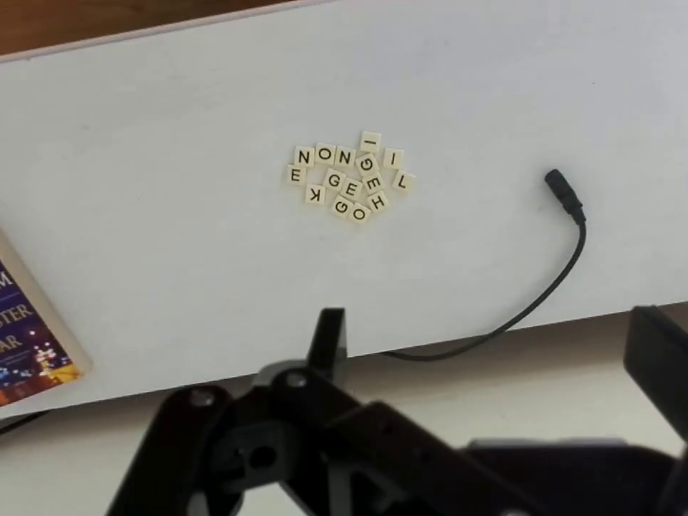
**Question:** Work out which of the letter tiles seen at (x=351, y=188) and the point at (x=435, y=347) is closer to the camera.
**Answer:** letter tiles seen at (x=351, y=188)

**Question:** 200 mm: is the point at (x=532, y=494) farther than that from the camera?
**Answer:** no

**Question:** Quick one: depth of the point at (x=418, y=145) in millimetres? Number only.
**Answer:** 508

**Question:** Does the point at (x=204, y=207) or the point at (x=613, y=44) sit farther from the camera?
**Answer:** point at (x=204, y=207)

